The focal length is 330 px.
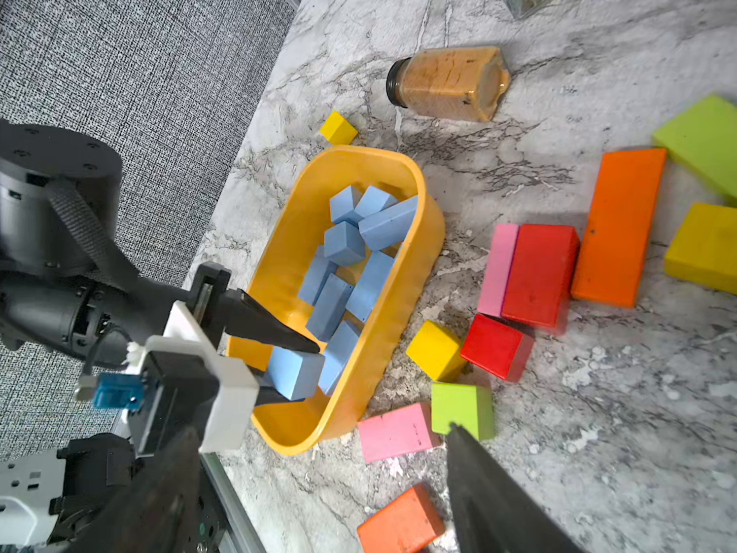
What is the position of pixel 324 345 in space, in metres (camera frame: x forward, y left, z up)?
(0.347, 0.049, -0.066)

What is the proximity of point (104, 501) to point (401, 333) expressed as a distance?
1.147ft

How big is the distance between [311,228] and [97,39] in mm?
505

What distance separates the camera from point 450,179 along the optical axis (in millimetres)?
317

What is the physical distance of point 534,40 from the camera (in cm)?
30.4

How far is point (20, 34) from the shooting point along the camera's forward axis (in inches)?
16.15

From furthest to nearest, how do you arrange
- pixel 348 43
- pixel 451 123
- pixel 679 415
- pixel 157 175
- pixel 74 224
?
pixel 157 175, pixel 348 43, pixel 451 123, pixel 679 415, pixel 74 224

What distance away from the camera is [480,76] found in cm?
27.4

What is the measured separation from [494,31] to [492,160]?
13.5 cm

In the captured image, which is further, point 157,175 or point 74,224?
point 157,175

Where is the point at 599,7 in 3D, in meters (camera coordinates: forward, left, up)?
(0.279, -0.178, 0.197)

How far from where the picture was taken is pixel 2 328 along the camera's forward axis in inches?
6.49

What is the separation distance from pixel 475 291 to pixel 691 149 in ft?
0.46

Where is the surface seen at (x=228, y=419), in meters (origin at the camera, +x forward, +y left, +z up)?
(0.141, 0.063, -0.059)

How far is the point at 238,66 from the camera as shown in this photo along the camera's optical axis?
0.64m

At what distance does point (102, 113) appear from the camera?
0.51 m

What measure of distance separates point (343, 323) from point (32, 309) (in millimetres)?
227

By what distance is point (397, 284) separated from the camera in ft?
0.82

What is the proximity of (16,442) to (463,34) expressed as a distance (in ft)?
3.07

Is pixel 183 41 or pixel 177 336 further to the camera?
pixel 183 41

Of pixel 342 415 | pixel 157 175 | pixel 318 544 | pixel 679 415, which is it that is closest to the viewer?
pixel 679 415

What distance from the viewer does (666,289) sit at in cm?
21.3
